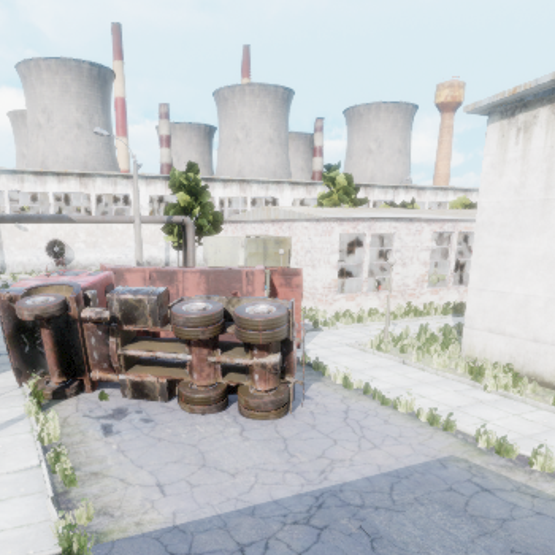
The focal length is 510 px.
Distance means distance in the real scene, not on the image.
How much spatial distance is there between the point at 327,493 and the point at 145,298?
653 centimetres

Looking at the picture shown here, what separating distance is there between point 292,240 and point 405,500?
21719 mm

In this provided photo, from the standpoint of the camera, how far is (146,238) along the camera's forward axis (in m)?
55.7

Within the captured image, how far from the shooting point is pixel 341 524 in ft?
24.7

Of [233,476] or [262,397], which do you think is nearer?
[233,476]

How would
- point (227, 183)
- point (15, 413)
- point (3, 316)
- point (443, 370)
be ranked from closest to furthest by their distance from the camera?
point (15, 413)
point (3, 316)
point (443, 370)
point (227, 183)

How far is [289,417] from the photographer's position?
40.0 ft

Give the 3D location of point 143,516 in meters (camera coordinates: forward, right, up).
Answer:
(7.56, -2.18, -3.87)

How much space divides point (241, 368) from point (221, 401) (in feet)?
4.09

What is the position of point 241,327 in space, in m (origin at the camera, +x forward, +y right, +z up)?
(11.51, -0.85, -1.19)

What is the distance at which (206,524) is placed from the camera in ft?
24.4

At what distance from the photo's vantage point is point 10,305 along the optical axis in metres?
13.3

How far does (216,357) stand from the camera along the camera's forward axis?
12384 mm

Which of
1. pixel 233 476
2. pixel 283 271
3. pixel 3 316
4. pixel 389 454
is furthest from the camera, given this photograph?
pixel 283 271

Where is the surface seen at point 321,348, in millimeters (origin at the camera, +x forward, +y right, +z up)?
(19818, 1628, -2847)

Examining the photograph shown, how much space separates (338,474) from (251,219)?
25.0m

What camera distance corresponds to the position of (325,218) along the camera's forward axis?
26.6m

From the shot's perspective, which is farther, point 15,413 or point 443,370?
point 443,370

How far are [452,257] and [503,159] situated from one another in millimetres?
14897

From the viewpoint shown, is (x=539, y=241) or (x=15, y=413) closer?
(x=15, y=413)

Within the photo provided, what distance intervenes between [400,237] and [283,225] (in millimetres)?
6493

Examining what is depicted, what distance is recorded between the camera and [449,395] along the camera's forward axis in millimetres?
14192

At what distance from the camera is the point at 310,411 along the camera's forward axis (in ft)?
41.7
